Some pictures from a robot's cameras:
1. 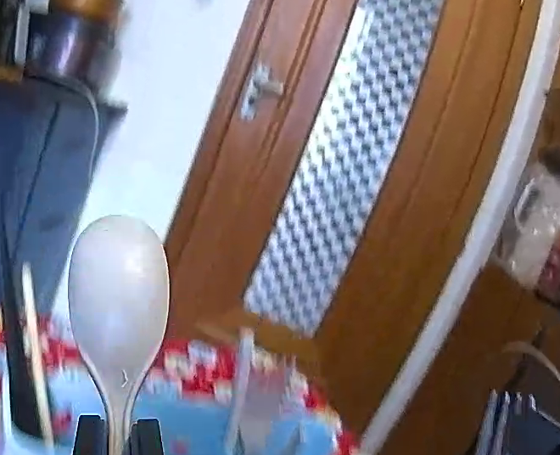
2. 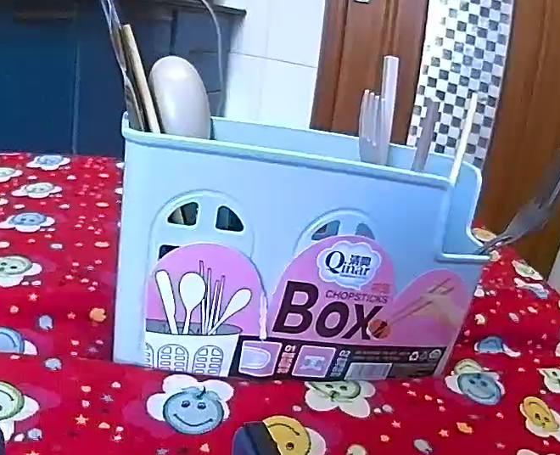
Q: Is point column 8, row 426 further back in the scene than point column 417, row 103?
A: No.
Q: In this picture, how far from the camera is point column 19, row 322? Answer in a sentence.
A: Point column 19, row 322 has a depth from the camera of 0.26 metres.
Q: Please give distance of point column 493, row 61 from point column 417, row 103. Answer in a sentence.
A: The Euclidean distance from point column 493, row 61 to point column 417, row 103 measures 0.28 metres.
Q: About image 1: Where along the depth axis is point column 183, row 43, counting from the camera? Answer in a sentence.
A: Point column 183, row 43 has a depth from the camera of 1.55 metres.
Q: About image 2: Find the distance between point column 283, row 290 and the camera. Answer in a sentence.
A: From the lens, point column 283, row 290 is about 0.23 metres away.
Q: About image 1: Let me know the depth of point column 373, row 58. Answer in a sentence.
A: The camera is separated from point column 373, row 58 by 1.54 metres.
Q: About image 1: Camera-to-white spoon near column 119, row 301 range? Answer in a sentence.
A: The z-distance from the camera to the white spoon near column 119, row 301 is 0.13 metres.
